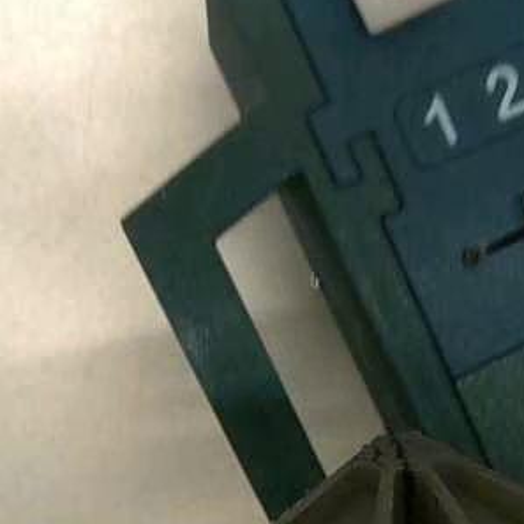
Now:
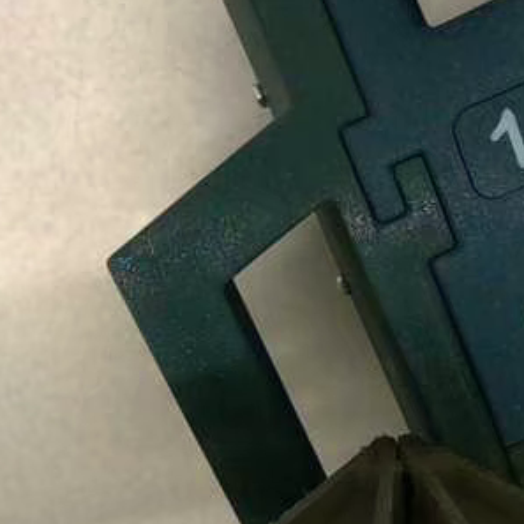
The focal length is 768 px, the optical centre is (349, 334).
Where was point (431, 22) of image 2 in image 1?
[372, 31]
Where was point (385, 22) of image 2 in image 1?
[337, 32]
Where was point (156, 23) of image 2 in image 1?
[153, 71]
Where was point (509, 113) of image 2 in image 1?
[438, 101]
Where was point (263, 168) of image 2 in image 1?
[245, 145]
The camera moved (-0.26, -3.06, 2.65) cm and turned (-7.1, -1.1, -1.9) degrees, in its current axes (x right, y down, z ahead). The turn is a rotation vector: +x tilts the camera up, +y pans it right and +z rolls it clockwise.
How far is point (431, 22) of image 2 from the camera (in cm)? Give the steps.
In image 1: (372, 31)
Lens distortion: small
Corrected for the turn = (372, 31) rotated by (7.1, 1.1, 1.9) degrees = (401, -84)
Disparity in y = -84 - 22 = -106 px
Pixels from centre = -84 - 334 = -418 px
Depth = (focal length * move down - pixels from centre * move ahead) / disparity = (768 * (-3.06) - (-418) * 2.65) / (-106) = (-2350.08 - (-1107.7)) / (-106) = -1242.38 / (-106) = 11.7 cm
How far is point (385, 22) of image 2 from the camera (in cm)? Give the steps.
In image 1: (337, 32)
Lens distortion: small
Corrected for the turn = (337, 32) rotated by (7.1, 1.1, 1.9) degrees = (364, -84)
Disparity in y = -84 - 22 = -106 px
Pixels from centre = -84 - 334 = -418 px
Depth = (focal length * move down - pixels from centre * move ahead) / disparity = (768 * (-3.06) - (-418) * 2.65) / (-106) = (-2350.08 - (-1107.7)) / (-106) = -1242.38 / (-106) = 11.7 cm
